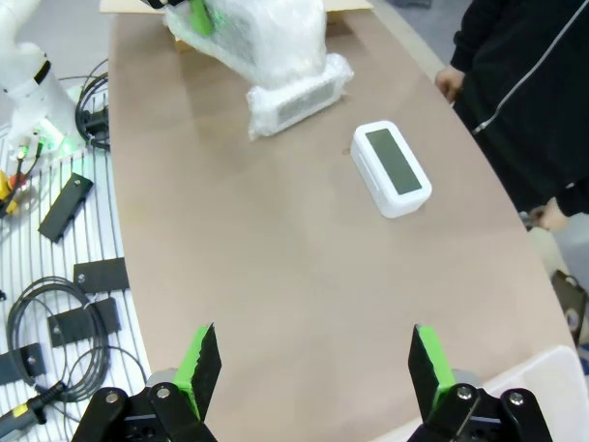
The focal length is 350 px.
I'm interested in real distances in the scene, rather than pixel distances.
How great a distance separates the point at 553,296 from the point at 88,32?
267.3 centimetres

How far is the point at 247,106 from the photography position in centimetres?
56.0

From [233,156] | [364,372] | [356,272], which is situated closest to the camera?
[364,372]

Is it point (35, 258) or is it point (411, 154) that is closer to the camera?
point (411, 154)

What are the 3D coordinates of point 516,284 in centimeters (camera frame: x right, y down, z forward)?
(33.9, 9.4, 45.4)

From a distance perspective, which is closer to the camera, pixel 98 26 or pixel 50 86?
pixel 50 86

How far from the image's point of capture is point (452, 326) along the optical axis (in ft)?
1.40

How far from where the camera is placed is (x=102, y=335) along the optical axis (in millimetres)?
515

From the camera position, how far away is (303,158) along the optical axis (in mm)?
522

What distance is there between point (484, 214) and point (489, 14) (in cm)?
42.4

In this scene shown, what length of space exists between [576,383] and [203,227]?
54.1 centimetres

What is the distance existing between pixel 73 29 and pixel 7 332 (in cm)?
231.7

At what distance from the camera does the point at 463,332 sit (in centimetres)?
42.5

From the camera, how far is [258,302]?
43.2cm

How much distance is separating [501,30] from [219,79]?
0.54 meters

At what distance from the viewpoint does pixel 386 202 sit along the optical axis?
462mm

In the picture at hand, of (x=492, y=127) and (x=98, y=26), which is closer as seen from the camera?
(x=492, y=127)

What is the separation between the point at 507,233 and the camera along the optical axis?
1.603 feet

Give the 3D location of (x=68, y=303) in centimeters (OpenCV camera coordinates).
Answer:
(-41.9, 14.9, 54.4)

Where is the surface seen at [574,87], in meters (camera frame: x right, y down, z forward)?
(0.445, -0.218, 0.402)

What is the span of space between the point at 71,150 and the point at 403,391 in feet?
2.60

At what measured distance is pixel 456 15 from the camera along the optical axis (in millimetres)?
2093

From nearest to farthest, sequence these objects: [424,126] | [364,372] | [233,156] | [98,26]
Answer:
[364,372] < [233,156] < [424,126] < [98,26]
